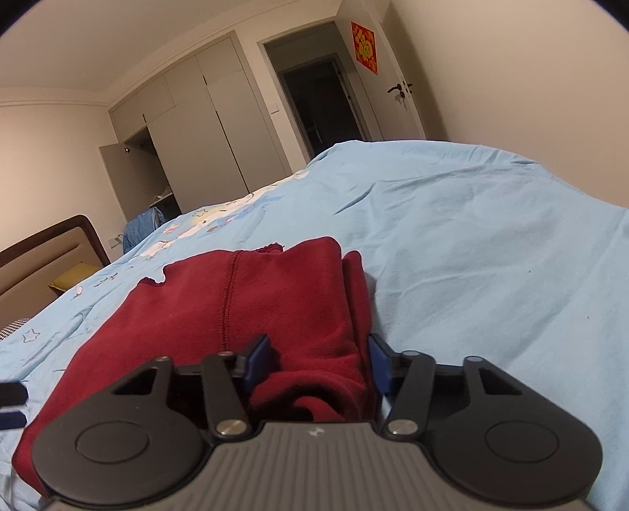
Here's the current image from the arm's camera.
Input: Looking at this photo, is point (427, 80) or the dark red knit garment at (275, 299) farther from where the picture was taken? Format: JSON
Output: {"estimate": "point (427, 80)"}
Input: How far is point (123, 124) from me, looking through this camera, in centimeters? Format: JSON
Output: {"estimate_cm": 253.8}
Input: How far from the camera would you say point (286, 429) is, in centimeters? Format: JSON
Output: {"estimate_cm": 5.7}
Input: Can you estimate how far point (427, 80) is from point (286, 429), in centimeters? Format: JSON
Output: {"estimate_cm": 266.5}
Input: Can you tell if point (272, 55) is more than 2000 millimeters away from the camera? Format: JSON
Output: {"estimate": true}
